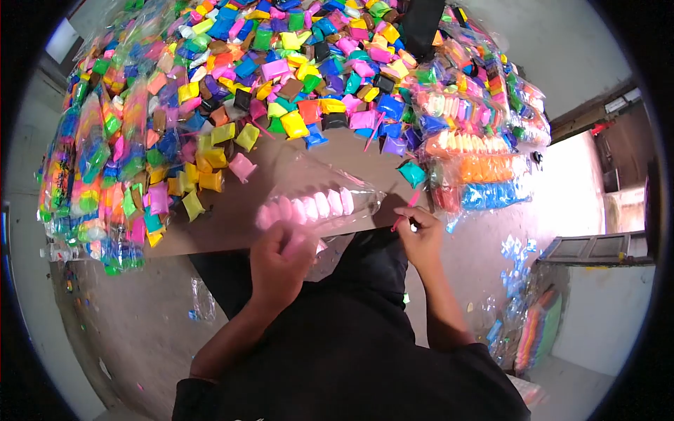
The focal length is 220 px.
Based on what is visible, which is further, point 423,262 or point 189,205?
point 189,205

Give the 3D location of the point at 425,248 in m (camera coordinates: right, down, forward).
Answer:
(0.162, 0.068, 0.349)

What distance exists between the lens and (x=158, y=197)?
381mm

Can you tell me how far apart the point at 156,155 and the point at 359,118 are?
50.1 cm

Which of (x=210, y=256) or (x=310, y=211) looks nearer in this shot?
(x=310, y=211)

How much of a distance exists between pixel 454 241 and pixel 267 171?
3.851 ft

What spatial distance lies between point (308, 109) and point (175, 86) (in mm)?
363

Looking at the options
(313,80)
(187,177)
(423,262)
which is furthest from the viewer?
(313,80)

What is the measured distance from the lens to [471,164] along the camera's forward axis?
359mm

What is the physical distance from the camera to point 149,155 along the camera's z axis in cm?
36.9

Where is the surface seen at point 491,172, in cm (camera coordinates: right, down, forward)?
(33.4, -7.8, 36.0)

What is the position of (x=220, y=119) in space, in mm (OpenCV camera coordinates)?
(-276, -221, 444)

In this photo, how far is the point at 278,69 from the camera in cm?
42.5

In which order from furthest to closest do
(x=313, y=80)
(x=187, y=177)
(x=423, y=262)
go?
1. (x=313, y=80)
2. (x=187, y=177)
3. (x=423, y=262)

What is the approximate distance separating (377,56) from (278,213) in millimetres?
482

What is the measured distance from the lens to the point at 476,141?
0.41 meters

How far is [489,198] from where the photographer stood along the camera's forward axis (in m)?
0.36

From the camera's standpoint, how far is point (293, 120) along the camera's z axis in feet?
1.44

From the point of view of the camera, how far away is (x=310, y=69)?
0.47 meters

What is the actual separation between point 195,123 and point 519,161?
31.66 inches

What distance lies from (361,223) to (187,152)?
0.44 m

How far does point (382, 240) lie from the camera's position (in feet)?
1.76
